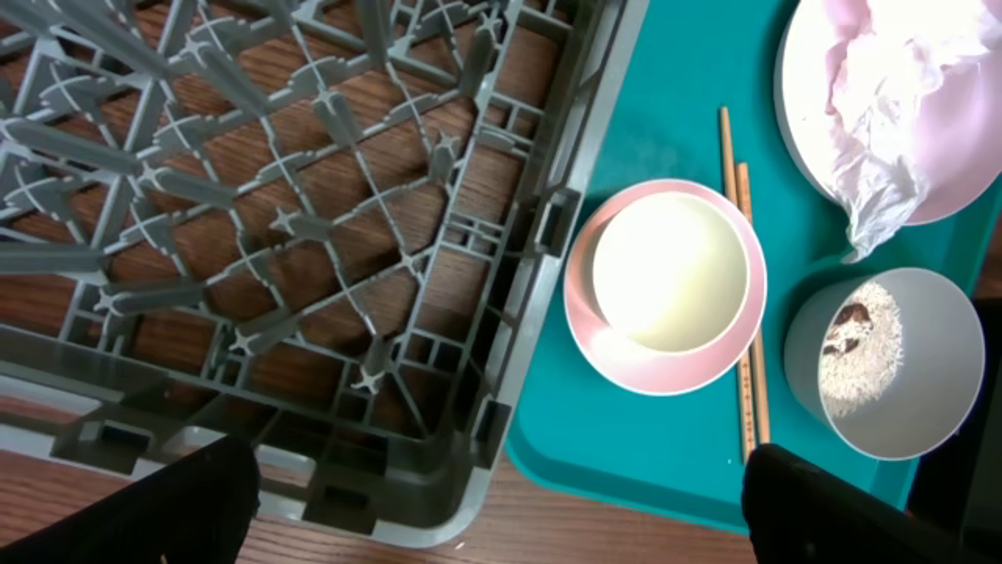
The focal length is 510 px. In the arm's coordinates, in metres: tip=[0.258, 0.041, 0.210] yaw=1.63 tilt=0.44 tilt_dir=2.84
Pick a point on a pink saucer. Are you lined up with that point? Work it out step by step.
Pink saucer: at (652, 373)
Going straight down, the gripper lands at: (440, 325)
Error right in the picture ≈ 0.116 m
Error up in the picture ≈ -0.023 m
Picture right, in the arm's axes = (cos(yaw), sin(yaw)) = (cos(1.63), sin(1.63)) = (-0.059, 0.998)
Picture up, in the arm's axes = (-sin(yaw), cos(yaw)) = (-0.998, -0.059)
Move = error right × picture right + error up × picture up = 0.116 × (-0.059, 0.998) + (-0.023) × (-0.998, -0.059) = (0.016, 0.117) m
Target = tip + move = (0.258, 0.041) + (0.016, 0.117) = (0.274, 0.158) m
Distance to move = √(0.016² + 0.117²) = 0.118 m
Lined up (within 0.02 m)? 0.118 ≥ 0.02, so no
